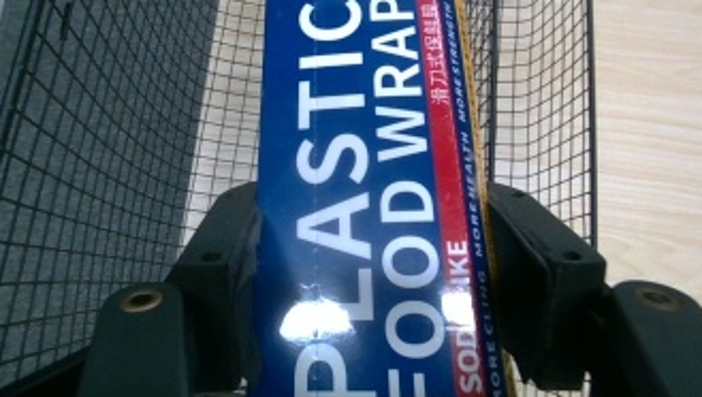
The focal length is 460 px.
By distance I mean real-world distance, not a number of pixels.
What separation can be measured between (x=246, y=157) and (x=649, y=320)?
1.062 ft

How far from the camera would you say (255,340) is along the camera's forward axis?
8.1 centimetres

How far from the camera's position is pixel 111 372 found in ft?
0.178

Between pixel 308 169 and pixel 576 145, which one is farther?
pixel 576 145

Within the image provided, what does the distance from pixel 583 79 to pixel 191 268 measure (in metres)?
0.426

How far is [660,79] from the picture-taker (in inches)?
16.68

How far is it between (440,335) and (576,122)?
0.383 metres

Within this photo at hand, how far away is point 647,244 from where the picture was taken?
0.393 m

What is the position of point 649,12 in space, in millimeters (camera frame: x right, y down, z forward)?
(275, -173, 435)

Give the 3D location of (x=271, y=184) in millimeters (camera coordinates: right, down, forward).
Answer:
(-16, -3, 90)

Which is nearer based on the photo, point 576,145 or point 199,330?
point 199,330

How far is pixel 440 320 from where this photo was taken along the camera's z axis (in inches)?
3.21

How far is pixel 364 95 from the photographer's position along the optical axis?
0.096 meters

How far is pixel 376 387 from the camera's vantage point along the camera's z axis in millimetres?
78

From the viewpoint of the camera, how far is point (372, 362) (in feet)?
0.261

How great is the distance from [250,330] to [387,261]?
1.06 inches
